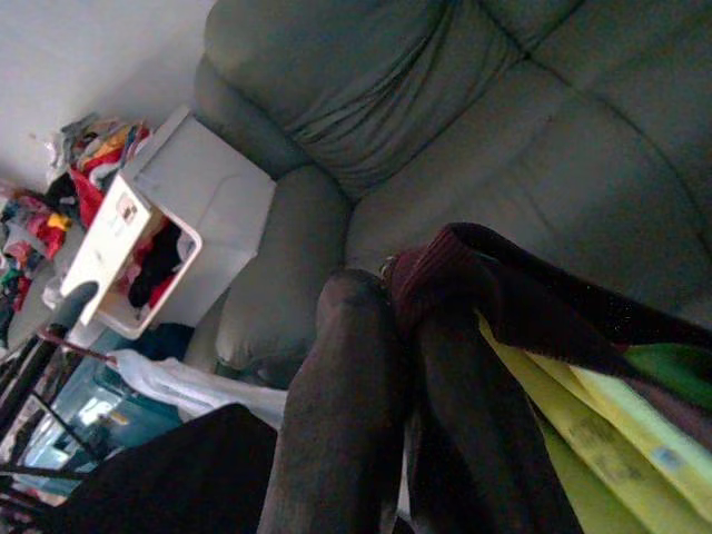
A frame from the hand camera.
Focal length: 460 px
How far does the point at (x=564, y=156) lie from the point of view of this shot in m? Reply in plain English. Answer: Roughly 0.602 meters.
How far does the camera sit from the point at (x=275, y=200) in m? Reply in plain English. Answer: It's 1.053 meters away.
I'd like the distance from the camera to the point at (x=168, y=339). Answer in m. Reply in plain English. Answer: 1.006 meters.
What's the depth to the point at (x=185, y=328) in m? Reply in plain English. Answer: Close to 1.030 meters.
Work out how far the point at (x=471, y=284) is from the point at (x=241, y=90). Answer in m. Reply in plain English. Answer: The distance is about 1.123 meters.
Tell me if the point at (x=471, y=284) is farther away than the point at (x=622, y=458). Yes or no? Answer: no
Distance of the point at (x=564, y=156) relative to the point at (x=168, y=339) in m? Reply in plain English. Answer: Somewhere around 0.873 meters.
